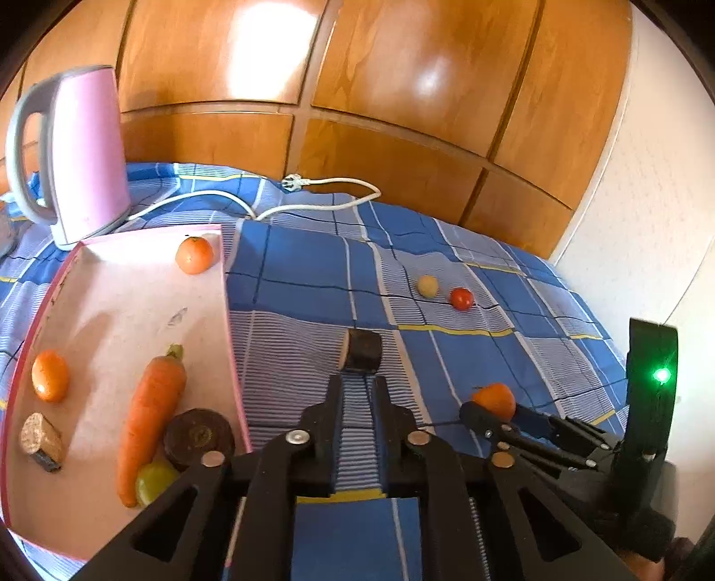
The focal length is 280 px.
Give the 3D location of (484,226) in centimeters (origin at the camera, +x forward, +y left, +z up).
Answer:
(58.2, -31.0, 20.2)

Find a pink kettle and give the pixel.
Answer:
(82, 156)

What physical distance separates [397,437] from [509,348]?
0.882 ft

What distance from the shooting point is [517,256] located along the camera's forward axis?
1.764 ft

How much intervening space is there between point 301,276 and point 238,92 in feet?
1.17

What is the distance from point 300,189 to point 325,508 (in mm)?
468

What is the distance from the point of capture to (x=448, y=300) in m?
0.33

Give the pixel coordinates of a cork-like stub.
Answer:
(35, 439)

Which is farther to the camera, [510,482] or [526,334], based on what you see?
[526,334]

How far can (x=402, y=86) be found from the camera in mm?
353

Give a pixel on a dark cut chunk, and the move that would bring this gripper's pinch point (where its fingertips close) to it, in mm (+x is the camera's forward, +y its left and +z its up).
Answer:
(362,356), offset (59, -6, 3)

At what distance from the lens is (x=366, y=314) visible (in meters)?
0.27

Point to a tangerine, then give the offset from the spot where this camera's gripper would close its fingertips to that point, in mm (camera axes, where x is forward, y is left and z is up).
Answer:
(194, 254), offset (93, 151, 88)

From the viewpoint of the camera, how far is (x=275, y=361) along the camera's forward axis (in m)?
0.20

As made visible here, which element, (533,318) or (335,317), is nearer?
(335,317)

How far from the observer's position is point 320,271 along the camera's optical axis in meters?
0.30

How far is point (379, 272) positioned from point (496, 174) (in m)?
0.41

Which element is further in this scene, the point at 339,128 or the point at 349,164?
the point at 349,164

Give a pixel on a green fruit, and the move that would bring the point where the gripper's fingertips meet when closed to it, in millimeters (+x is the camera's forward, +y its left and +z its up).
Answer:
(154, 480), offset (-44, 96, -47)

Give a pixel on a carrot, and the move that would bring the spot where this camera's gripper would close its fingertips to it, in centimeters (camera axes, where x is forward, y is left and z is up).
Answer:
(149, 416), offset (-1.8, 11.3, -2.3)

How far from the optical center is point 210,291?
0.743 feet

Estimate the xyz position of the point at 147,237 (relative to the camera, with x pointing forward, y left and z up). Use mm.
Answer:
(225, 223, 80)

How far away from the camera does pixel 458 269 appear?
0.39 metres
